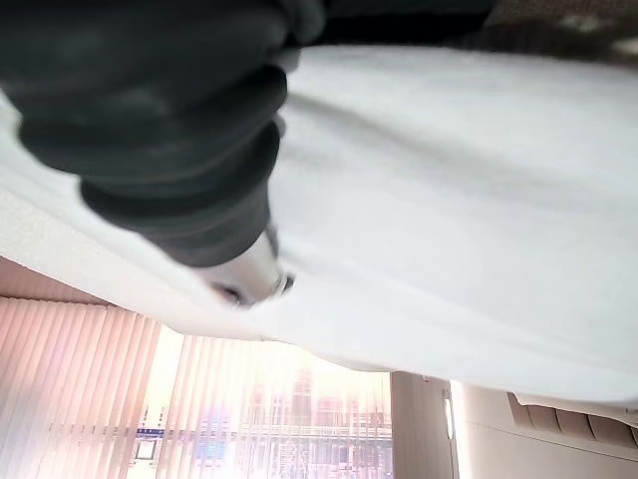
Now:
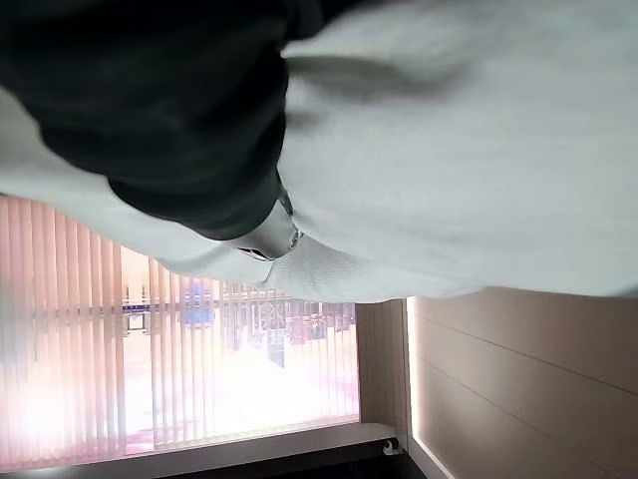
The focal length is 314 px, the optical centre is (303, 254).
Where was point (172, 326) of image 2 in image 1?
[182, 460]
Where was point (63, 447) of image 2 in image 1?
out of view
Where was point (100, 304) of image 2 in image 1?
[116, 424]
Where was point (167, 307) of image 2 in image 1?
[181, 435]
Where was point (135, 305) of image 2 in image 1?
[149, 429]
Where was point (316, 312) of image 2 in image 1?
[345, 461]
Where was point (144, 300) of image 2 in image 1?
[160, 424]
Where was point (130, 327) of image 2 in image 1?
[138, 456]
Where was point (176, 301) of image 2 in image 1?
[192, 429]
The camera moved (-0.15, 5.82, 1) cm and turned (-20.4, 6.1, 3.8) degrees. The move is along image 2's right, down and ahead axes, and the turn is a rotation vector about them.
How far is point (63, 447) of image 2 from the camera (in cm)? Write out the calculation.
Match in image 1: out of view, so can't triangulate
Depth ≈ 152.3 cm
